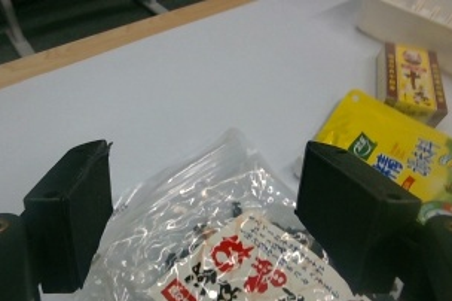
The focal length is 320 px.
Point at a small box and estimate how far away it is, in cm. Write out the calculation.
Position in the image: (412, 79)
Edges: (378, 84), (442, 84)
Span in pixels = 442 - 378 = 64 px
True span ≈ 6.5 cm
Distance from the camera = focal length · true span / span in pixels = 320 · 6.5 / 64 = 32.5 cm
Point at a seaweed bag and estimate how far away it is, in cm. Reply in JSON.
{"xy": [226, 261], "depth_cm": 21.1}
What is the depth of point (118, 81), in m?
0.359
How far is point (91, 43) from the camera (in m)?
0.423
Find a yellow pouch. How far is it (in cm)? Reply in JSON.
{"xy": [418, 160], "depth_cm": 28.9}
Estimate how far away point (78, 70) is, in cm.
36.6
